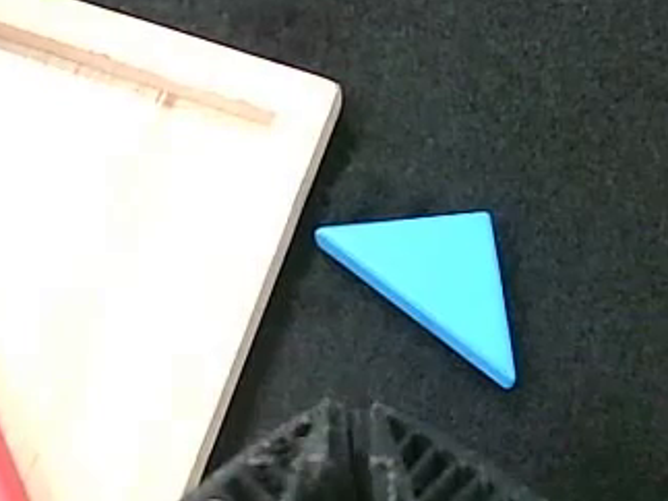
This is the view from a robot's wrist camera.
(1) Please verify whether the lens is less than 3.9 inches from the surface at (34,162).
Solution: Nope.
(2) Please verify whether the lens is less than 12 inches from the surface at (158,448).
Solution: Yep.
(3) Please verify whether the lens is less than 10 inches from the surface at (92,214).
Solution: Yep.
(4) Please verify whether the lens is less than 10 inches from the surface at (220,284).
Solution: Yep.
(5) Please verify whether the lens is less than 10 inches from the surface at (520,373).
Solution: Yep.
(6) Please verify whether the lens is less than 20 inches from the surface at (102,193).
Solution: Yep.
